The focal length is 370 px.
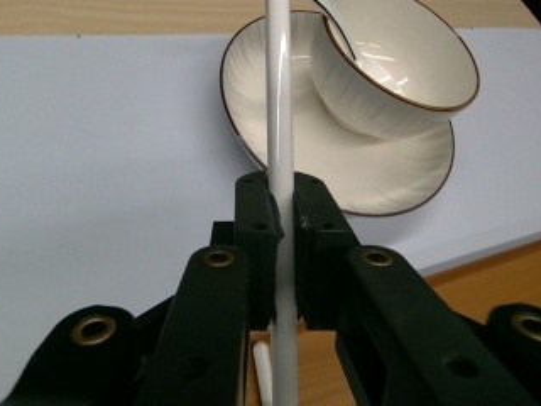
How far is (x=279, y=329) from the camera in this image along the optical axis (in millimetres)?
96

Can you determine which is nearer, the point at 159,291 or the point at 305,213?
the point at 305,213

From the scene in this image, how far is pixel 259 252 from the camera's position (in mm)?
81

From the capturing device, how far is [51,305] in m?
0.18

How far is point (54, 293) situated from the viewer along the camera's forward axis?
179mm

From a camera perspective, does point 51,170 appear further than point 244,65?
No

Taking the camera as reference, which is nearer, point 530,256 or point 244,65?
point 244,65

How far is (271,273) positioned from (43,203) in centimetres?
17.0

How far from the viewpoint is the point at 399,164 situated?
0.28 m

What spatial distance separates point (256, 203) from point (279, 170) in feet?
0.05

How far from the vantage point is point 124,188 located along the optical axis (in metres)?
0.21

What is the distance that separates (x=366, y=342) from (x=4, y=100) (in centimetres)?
24.6

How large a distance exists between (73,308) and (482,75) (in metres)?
0.42

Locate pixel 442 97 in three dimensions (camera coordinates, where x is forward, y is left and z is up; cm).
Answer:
(26.2, -12.0, 7.4)

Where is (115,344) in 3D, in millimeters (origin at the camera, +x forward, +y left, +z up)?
(56, 24, -22)

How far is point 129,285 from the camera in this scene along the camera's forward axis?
0.19m

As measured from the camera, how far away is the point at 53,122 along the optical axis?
0.22m
